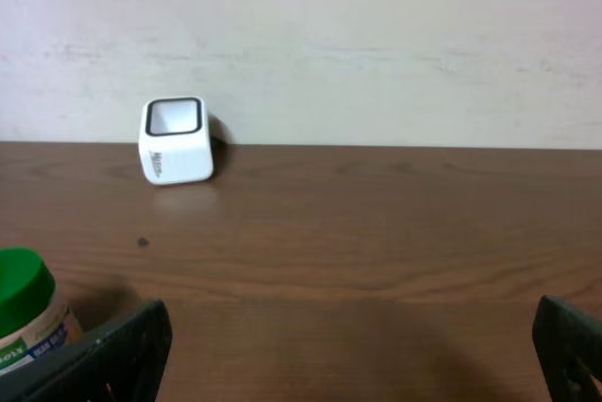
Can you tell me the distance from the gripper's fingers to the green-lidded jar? around 21.9 centimetres
